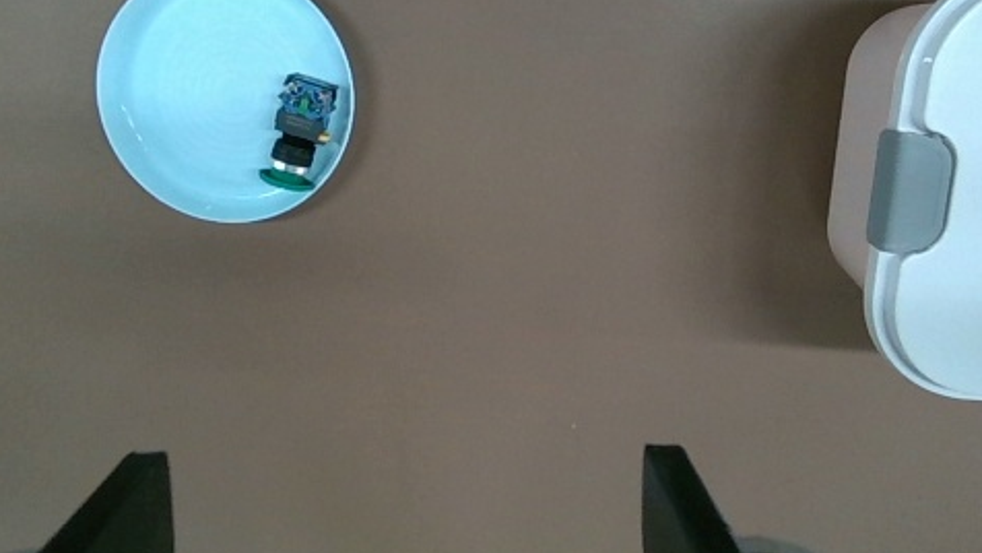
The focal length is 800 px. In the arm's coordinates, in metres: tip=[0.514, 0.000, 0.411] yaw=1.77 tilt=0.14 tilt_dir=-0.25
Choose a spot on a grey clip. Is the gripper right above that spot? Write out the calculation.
Grey clip: at (912, 192)
Spot straight below the gripper: (484, 121)
Offset right in the image ≈ 0.228 m
Offset up in the image ≈ -0.013 m
Image right, in the arm's axes = (cos(yaw), sin(yaw)) = (cos(1.77), sin(1.77)) = (-0.198, 0.980)
Image up, in the arm's axes = (-sin(yaw), cos(yaw)) = (-0.980, -0.198)
Move = offset right × image right + offset up × image up = 0.228 × (-0.198, 0.980) + (-0.013) × (-0.980, -0.198) = (-0.032, 0.226) m
Goal = tip + move = (0.514, 0.000) + (-0.032, 0.226) = (0.482, 0.226) m
Length of the move = √((-0.032)² + 0.226²) = 0.228 m
Lined up (within 0.02 m)? 0.228 ≥ 0.02, so no
